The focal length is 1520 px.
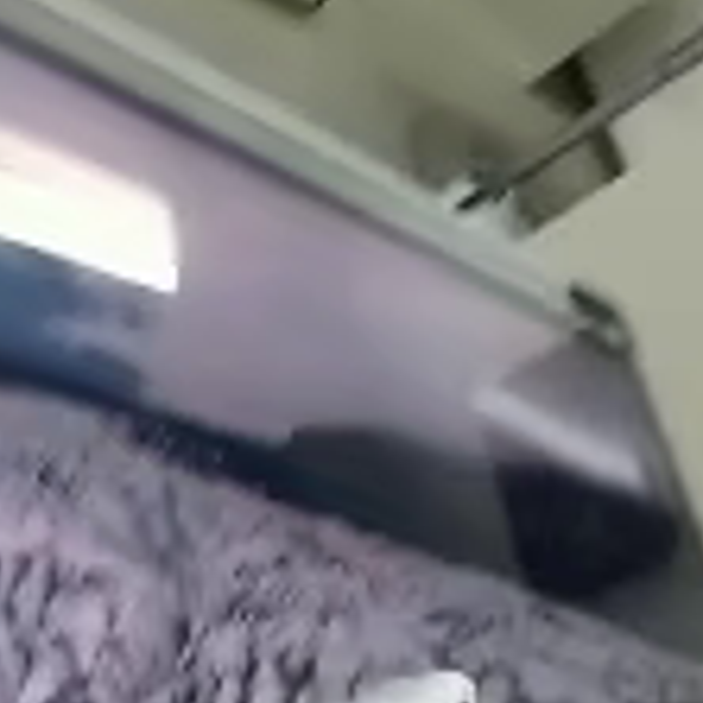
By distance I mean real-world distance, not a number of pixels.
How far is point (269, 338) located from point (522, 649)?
0.265m

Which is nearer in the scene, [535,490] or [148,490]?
[148,490]

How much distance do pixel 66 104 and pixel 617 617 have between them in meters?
0.542

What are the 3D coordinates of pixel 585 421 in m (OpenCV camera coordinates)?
(0.197, 0.059, 1.277)

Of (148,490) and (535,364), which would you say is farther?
(535,364)

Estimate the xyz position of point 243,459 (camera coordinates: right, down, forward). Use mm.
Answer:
(-62, 62, 873)

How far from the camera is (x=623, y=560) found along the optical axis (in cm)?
118.7

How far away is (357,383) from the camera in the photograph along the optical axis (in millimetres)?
1026

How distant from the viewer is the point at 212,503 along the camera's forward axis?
826 mm

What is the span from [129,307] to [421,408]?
10.57 inches

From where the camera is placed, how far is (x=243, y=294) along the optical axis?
3.215 feet

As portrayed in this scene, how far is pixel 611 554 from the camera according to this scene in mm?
1174

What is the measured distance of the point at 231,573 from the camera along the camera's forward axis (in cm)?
80.5

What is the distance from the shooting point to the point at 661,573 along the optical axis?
1.229 m

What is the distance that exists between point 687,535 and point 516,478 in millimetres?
266

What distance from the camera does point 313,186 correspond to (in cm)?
113.2

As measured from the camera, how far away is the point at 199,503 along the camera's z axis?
32.24 inches

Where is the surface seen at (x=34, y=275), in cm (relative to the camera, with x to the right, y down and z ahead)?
(-17.0, -4.0, 82.9)

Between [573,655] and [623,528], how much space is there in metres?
0.200

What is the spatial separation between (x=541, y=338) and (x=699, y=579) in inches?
9.72
